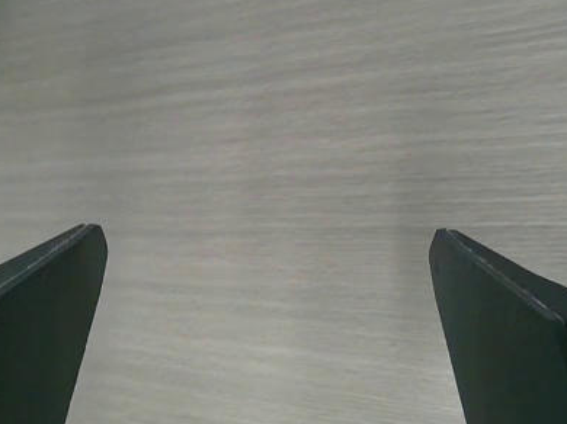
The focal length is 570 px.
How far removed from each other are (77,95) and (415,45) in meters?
0.298

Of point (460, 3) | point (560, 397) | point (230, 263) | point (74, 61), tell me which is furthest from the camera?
point (74, 61)

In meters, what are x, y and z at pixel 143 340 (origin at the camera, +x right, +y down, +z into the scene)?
(-0.105, 0.095, 0.431)

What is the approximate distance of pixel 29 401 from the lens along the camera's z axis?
108mm

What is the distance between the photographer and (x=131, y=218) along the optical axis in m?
0.450

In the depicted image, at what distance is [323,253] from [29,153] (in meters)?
0.305

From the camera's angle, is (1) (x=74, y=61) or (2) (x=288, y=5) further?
(1) (x=74, y=61)

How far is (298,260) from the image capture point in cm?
38.0

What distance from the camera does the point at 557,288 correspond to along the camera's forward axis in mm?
103

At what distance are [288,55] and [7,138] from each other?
0.978ft

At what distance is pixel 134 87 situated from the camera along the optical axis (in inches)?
18.26

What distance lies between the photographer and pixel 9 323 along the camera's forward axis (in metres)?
0.099

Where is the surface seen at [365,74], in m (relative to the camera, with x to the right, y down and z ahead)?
(0.054, -0.091, 0.372)

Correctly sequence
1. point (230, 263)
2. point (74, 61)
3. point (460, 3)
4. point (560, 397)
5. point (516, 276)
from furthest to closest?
point (74, 61) → point (230, 263) → point (460, 3) → point (516, 276) → point (560, 397)

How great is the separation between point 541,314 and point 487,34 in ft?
0.948

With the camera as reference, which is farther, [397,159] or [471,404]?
[397,159]

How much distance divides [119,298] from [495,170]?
0.290 m

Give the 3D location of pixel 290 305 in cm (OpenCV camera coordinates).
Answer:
(0.4, 6.1, 38.0)

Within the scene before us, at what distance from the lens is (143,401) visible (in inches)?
16.74

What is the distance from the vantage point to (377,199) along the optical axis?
1.181ft

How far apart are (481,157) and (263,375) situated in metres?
0.197

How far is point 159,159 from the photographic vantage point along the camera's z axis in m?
0.444

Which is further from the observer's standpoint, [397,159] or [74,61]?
[74,61]
